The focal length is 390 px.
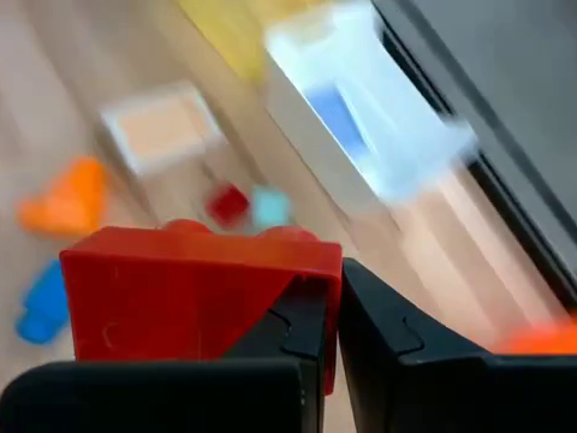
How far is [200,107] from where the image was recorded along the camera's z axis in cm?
38.4

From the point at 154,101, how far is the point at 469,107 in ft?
5.389

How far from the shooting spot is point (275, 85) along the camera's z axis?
0.373 metres

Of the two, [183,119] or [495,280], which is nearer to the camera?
[183,119]

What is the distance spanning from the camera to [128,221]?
35.5cm

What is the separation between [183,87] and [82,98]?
9.6 cm

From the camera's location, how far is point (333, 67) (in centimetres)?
45.0

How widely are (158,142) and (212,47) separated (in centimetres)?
13.9

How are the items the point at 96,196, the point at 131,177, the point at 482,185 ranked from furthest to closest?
the point at 482,185, the point at 131,177, the point at 96,196

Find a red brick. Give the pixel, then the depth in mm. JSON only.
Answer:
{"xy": [200, 302], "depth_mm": 89}

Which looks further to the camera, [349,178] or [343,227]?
[343,227]

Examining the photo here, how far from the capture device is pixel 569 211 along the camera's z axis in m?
1.642

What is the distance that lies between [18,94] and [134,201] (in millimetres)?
147

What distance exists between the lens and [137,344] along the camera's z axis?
0.309ft

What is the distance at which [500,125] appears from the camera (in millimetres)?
1694

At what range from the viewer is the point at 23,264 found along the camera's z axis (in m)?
0.325

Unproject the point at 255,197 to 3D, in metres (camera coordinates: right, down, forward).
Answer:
(-0.031, -0.018, 0.369)

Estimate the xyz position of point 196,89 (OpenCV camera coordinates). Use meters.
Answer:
(-0.096, -0.132, 0.410)
